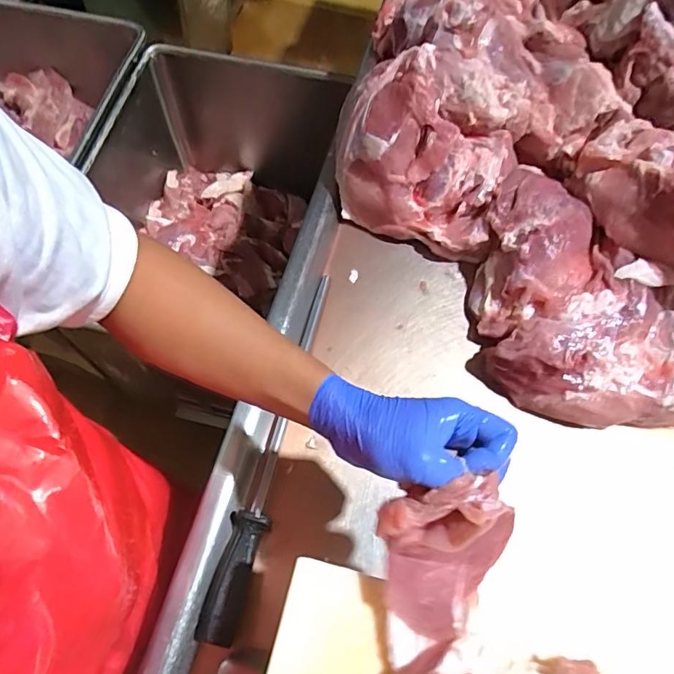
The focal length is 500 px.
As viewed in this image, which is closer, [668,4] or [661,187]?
[661,187]

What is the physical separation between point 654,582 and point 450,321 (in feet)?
1.176

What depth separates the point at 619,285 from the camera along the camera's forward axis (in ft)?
1.826

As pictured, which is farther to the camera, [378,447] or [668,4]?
[668,4]

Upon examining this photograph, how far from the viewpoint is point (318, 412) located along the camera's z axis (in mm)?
361

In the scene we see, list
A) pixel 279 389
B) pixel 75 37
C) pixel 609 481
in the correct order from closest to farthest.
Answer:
1. pixel 279 389
2. pixel 609 481
3. pixel 75 37

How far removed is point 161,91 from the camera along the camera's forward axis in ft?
3.450

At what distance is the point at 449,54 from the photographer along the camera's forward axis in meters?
0.666

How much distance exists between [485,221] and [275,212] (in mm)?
710

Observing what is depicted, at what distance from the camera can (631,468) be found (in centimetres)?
57.6

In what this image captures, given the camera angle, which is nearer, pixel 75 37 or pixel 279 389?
pixel 279 389

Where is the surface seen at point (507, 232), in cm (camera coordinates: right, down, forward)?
(19.4, -11.8, 58.6)

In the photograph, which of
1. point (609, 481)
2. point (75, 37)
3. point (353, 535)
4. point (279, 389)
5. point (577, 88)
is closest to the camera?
point (279, 389)

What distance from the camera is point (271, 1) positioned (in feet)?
6.396

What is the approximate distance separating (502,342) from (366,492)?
0.222 m

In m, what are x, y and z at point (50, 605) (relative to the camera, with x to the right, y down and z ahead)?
(-0.160, 0.150, 0.268)

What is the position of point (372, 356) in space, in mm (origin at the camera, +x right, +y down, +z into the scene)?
(43, 25, 611)

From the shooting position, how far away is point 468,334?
608 millimetres

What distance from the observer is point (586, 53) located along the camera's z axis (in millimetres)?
680

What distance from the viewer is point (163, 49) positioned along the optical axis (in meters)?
1.010

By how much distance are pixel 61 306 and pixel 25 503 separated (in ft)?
0.465

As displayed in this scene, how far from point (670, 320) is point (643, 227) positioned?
0.347 ft

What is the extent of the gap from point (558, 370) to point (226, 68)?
0.975 metres
